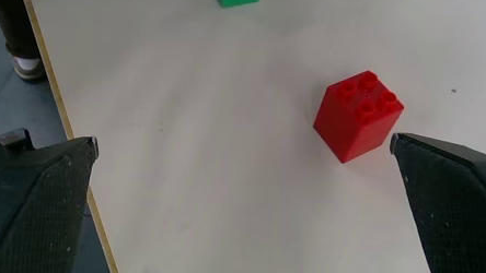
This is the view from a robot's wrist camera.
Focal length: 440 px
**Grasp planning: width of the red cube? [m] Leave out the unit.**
0.046

